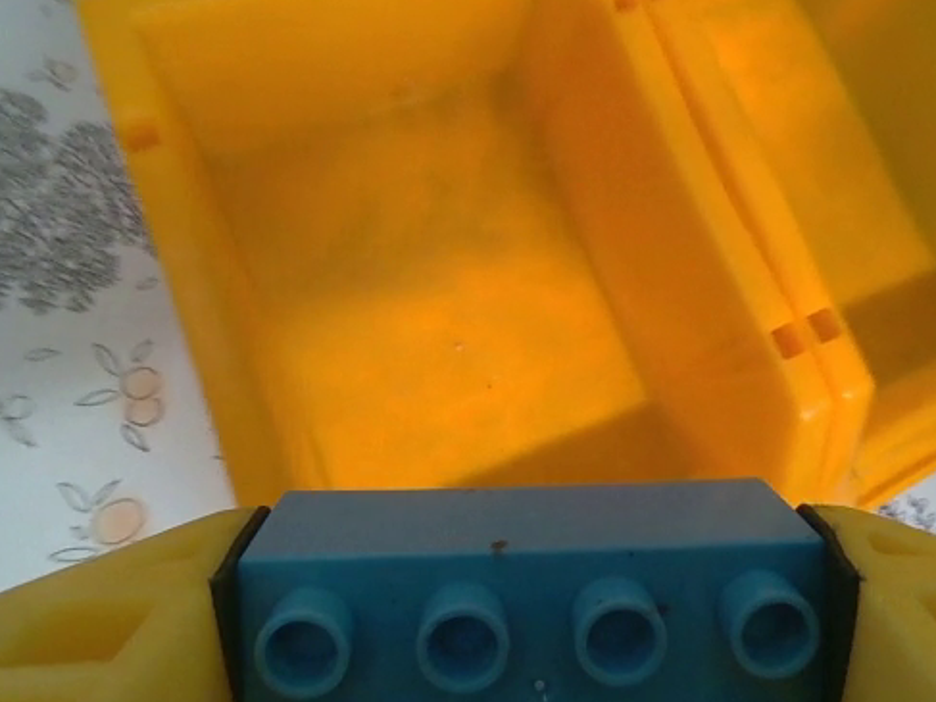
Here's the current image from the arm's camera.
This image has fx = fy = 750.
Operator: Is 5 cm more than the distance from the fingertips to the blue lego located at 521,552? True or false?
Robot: true
